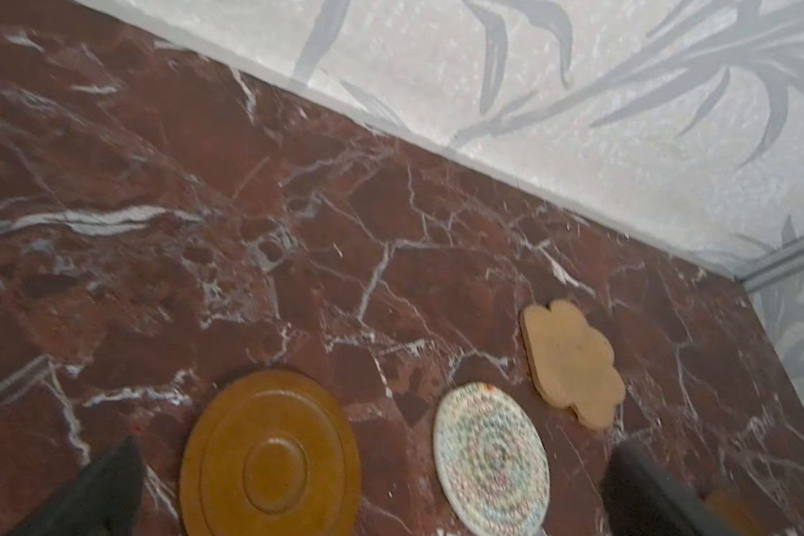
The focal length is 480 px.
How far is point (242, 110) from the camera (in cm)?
43.5
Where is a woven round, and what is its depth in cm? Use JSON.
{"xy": [489, 448], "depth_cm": 36.9}
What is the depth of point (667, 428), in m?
0.50
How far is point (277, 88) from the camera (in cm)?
47.3
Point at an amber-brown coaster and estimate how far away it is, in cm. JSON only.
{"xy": [270, 457], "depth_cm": 28.8}
